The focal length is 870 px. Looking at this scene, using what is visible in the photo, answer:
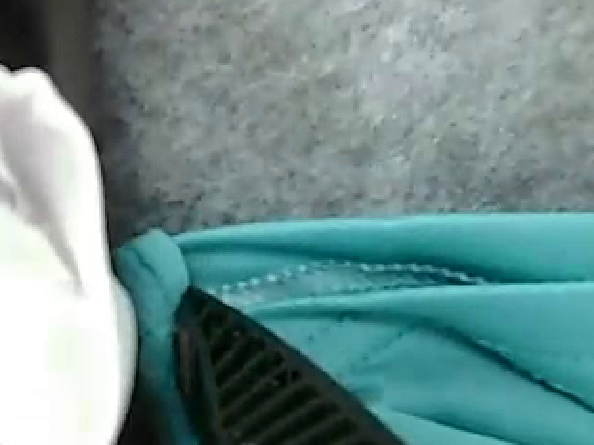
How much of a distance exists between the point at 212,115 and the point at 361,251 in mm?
27

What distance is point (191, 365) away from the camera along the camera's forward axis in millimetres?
112

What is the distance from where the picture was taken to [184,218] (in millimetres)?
123

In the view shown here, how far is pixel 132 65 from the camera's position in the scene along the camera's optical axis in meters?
0.117

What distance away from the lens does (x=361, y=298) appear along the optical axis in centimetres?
12.1

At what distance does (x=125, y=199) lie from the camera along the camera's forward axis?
4.79 inches

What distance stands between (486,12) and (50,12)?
5.9cm

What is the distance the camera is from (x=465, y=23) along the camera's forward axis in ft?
0.401

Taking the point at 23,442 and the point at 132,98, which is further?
the point at 132,98

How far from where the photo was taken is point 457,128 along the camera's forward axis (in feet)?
0.413

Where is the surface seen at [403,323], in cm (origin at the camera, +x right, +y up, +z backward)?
(1.4, -1.4, -12.4)

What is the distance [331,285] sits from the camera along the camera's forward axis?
123 mm

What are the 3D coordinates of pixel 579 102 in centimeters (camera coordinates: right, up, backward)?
(3.9, 1.7, -12.8)

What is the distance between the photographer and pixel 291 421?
0.098 m

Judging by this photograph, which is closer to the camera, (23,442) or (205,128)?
(23,442)

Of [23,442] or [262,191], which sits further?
[262,191]

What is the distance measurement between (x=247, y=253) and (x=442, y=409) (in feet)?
0.113

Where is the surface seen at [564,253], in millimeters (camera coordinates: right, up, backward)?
(35, -4, -123)

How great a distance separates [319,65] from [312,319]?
0.035 m

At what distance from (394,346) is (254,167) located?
3.1 centimetres

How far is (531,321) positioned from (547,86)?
32mm
